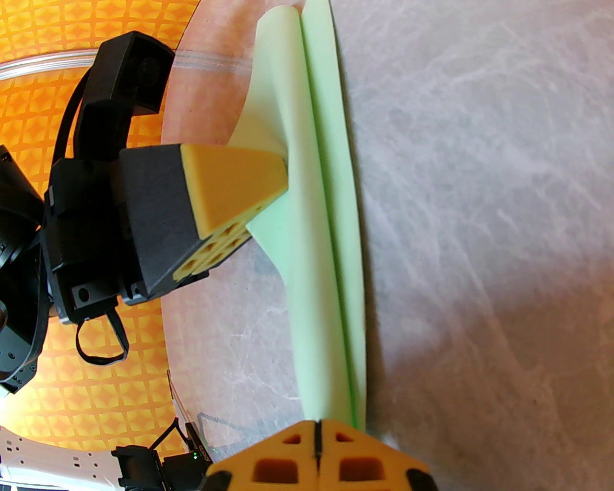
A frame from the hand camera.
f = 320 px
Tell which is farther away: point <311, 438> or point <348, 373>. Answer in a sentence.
Point <348, 373>, it's more distant.
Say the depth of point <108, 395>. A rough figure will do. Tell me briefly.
Roughly 22 inches from the viewpoint.
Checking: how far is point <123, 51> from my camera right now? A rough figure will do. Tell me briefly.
Looks like 5 inches.
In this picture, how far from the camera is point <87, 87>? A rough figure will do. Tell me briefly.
5 inches or so.
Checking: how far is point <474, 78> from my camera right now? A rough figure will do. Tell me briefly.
2 inches.
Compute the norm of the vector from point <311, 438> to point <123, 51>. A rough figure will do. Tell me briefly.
Roughly 8 inches in a straight line.
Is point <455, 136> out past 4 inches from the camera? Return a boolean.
False
